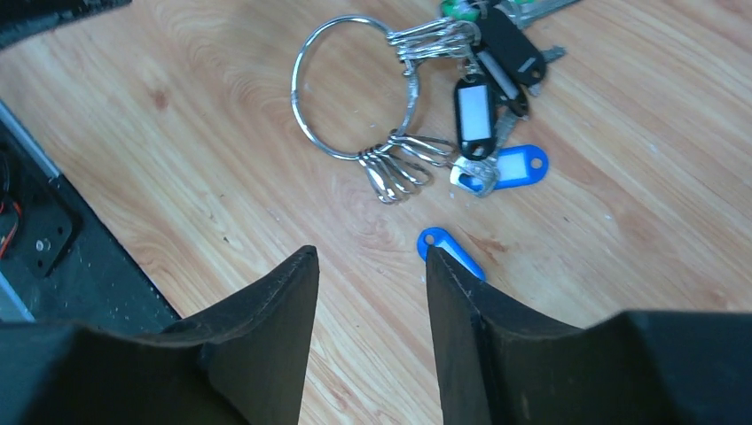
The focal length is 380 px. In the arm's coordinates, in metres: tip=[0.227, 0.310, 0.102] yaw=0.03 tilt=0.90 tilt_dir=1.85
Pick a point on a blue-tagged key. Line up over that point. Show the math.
Blue-tagged key: pixel (434, 236)
Spot straight below the gripper: (407, 236)
Gap right in the picture ≈ 0.017 m
Gap up in the picture ≈ 0.000 m
Picture right, in the arm's axes = (cos(yaw), sin(yaw)) = (cos(0.03), sin(0.03)) = (1.000, 0.030)
Picture up, in the arm's axes = (-sin(yaw), cos(yaw)) = (-0.030, 1.000)
Move = gap right × picture right + gap up × picture up = 0.017 × (1.000, 0.030) + 0.000 × (-0.030, 1.000) = (0.017, 0.001) m
Target = tip + move = (0.227, 0.310) + (0.017, 0.001) = (0.244, 0.311) m
Distance to move = √(0.017² + 0.001²) = 0.017 m
Already lined up (within 0.02 m)? 0.017 < 0.02, so yes
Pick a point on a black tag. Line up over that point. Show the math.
Black tag: pixel (473, 101)
Spot straight below the gripper: (407, 236)
Gap right in the picture ≈ 0.040 m
Gap up in the picture ≈ 0.077 m
Picture right, in the arm's axes = (cos(yaw), sin(yaw)) = (cos(0.03), sin(0.03)) = (1.000, 0.030)
Picture up, in the arm's axes = (-sin(yaw), cos(yaw)) = (-0.030, 1.000)
Move = gap right × picture right + gap up × picture up = 0.040 × (1.000, 0.030) + 0.077 × (-0.030, 1.000) = (0.038, 0.078) m
Target = tip + move = (0.227, 0.310) + (0.038, 0.078) = (0.265, 0.388) m
Distance to move = √(0.038² + 0.078²) = 0.087 m
Already lined up (within 0.02 m)? 0.087 ≥ 0.02, so no
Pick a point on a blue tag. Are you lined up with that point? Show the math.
Blue tag: pixel (523, 159)
Spot straight below the gripper: (407, 236)
Gap right in the picture ≈ 0.066 m
Gap up in the picture ≈ 0.044 m
Picture right, in the arm's axes = (cos(yaw), sin(yaw)) = (cos(0.03), sin(0.03)) = (1.000, 0.030)
Picture up, in the arm's axes = (-sin(yaw), cos(yaw)) = (-0.030, 1.000)
Move = gap right × picture right + gap up × picture up = 0.066 × (1.000, 0.030) + 0.044 × (-0.030, 1.000) = (0.065, 0.046) m
Target = tip + move = (0.227, 0.310) + (0.065, 0.046) = (0.292, 0.356) m
Distance to move = √(0.065² + 0.046²) = 0.080 m
Lined up (within 0.02 m)? 0.080 ≥ 0.02, so no
